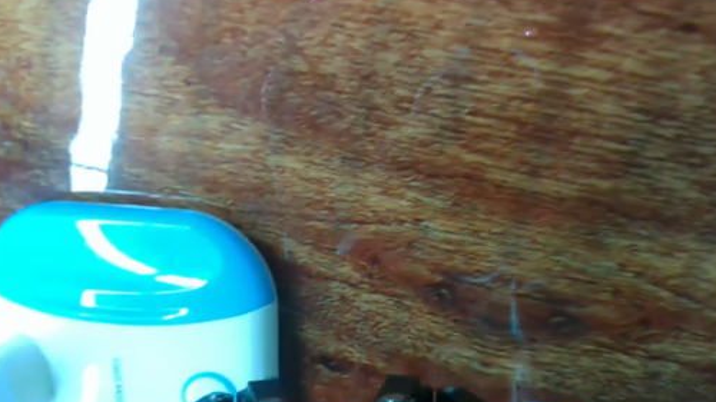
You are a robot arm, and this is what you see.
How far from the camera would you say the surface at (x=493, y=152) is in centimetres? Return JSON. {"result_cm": 29.3}
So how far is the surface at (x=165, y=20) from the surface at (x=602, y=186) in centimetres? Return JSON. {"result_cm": 21.4}
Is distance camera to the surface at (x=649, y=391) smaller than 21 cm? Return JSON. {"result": false}
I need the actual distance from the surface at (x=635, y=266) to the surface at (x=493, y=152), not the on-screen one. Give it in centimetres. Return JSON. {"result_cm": 8.2}
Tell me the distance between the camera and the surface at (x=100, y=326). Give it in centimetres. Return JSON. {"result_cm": 31.2}
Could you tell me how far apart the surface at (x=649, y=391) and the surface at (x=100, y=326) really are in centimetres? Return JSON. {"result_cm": 26.3}
